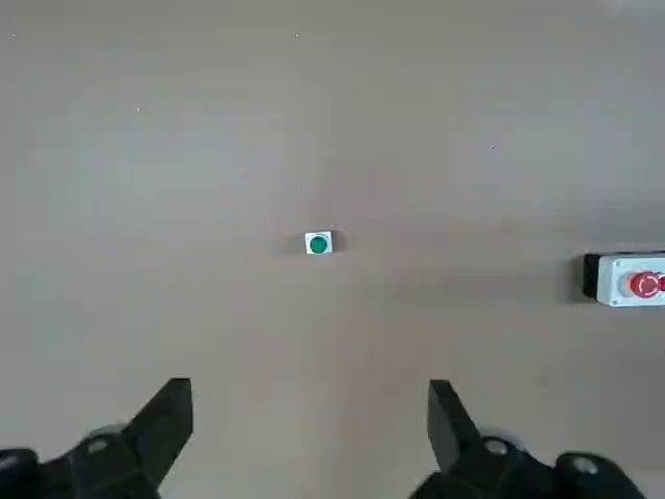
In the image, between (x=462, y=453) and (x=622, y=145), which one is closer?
(x=462, y=453)

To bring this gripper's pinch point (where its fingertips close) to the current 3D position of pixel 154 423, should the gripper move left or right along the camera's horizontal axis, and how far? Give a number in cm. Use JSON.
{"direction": "left", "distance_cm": 4.2}

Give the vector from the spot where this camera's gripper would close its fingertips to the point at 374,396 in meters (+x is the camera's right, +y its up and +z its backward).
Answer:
(0.074, -0.181, -0.504)

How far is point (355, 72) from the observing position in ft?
1.94

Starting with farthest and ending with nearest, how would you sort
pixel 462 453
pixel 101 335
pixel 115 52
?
pixel 101 335
pixel 115 52
pixel 462 453

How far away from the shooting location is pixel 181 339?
64.3 cm

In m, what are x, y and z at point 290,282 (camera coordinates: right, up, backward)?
(-0.069, -0.042, -0.633)

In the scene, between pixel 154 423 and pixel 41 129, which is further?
pixel 41 129

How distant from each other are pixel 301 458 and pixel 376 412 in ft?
0.49

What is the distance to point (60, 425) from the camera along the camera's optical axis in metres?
0.66

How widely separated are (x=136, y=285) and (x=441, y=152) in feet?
1.69

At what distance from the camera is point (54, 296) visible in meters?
0.63

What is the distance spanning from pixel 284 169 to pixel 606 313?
563 mm

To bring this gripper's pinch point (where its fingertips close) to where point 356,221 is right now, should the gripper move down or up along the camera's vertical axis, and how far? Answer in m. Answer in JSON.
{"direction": "up", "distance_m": 0.102}

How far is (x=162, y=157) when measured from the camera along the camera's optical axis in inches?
23.80

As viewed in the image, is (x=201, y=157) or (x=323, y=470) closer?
(x=201, y=157)

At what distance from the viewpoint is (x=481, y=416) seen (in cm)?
66.7

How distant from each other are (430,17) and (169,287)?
56.5cm

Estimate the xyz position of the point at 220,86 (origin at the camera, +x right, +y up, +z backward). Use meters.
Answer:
(-0.167, 0.249, -0.592)

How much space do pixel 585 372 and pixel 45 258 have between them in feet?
2.91

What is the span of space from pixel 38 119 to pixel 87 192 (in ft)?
0.41

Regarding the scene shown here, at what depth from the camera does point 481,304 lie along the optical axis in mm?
642

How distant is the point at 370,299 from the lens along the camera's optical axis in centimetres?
63.8

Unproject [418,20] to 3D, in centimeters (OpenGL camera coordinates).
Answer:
(12.2, 34.3, -58.3)

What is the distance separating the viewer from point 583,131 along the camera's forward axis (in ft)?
2.00

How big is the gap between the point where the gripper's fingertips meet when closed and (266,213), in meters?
0.48

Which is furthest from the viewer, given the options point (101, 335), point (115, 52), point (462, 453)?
point (101, 335)
